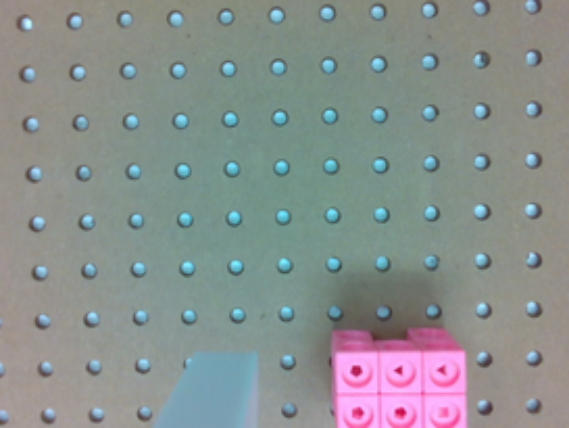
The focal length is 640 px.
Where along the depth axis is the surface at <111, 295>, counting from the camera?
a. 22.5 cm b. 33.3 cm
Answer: b
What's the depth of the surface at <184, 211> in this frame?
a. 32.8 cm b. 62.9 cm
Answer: a
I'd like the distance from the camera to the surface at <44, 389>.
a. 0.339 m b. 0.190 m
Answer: a
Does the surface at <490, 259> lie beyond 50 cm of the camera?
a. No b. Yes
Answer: a
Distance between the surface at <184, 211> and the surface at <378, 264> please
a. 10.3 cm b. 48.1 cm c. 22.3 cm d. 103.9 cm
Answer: a
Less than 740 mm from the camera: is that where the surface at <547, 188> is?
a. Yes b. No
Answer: a
